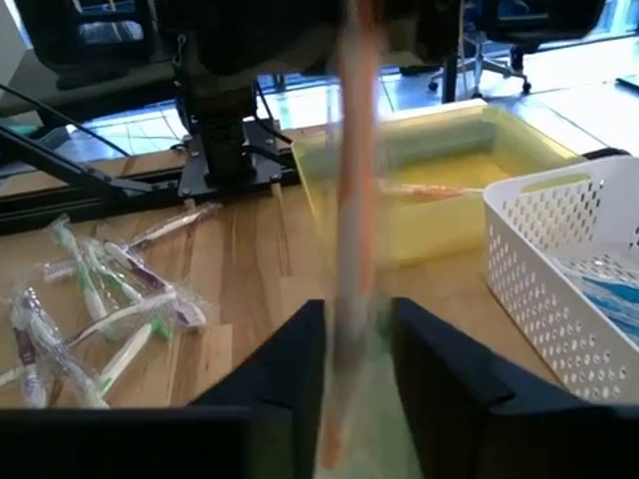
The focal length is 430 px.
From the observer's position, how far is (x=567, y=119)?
99.27 inches

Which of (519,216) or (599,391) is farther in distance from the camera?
(519,216)

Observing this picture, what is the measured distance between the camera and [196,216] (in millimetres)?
495

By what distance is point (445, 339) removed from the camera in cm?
7.9

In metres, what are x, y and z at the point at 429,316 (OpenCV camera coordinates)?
(0.023, 0.016, 0.091)

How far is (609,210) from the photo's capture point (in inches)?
14.18

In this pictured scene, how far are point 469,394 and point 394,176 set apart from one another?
18.50 inches

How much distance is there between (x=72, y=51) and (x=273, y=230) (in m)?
0.33

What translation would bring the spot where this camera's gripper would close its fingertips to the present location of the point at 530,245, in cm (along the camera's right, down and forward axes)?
(12.0, -1.5, 15.7)

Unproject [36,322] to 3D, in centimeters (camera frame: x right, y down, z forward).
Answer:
(-22.9, 6.7, 34.8)

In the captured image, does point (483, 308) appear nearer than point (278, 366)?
No

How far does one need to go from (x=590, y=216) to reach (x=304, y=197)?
0.955 feet

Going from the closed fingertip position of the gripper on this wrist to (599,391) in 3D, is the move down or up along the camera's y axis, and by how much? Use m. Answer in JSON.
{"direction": "down", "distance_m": 0.068}

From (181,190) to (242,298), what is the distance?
200mm

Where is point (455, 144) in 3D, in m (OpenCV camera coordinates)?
(0.171, -0.119, 0.538)

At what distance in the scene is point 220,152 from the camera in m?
0.51

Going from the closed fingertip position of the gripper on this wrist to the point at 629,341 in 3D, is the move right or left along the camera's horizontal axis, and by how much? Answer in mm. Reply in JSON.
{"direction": "right", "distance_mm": 137}

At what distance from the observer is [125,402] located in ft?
1.02

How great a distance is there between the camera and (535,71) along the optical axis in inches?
124.58

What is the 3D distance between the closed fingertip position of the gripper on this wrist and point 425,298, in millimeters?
263

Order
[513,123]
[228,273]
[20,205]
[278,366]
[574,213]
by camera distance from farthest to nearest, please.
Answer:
[20,205], [513,123], [228,273], [574,213], [278,366]

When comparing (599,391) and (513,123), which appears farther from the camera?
(513,123)

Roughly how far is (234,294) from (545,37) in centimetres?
31.2

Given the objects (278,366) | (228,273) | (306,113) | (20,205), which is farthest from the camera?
(306,113)

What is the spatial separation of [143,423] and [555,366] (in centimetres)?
30.9

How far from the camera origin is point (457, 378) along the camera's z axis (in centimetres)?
6.5

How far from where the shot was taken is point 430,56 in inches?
5.17
